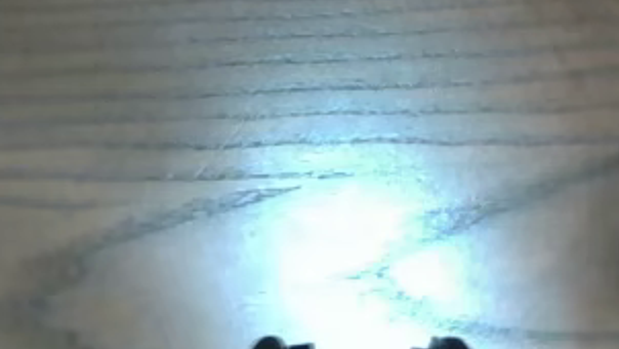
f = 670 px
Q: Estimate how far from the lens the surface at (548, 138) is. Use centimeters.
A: I'd estimate 20.0 centimeters.
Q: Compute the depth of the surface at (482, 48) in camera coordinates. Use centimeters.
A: Roughly 18.8 centimeters.
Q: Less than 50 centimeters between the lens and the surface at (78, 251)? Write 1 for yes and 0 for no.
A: 1
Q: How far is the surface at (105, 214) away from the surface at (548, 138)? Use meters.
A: They're about 0.137 meters apart.
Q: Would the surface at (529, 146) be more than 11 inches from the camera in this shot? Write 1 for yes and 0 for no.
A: 0
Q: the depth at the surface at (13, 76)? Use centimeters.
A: I'd estimate 18.9 centimeters.
